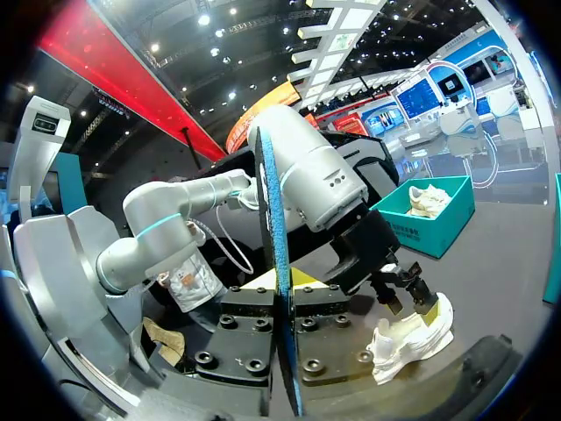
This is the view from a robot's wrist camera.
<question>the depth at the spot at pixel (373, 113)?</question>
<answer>roughly 21.3 feet</answer>
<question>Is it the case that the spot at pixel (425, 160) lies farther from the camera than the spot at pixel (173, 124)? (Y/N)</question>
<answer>N</answer>
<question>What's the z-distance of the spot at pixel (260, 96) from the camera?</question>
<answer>roughly 21.1 feet</answer>
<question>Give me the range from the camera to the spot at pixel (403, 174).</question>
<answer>roughly 14.8 feet</answer>
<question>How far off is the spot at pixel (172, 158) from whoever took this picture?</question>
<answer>roughly 18.9 feet</answer>
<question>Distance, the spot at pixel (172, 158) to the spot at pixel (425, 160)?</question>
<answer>roughly 26.8 feet</answer>
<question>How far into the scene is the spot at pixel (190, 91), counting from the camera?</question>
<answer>roughly 15.6 feet</answer>
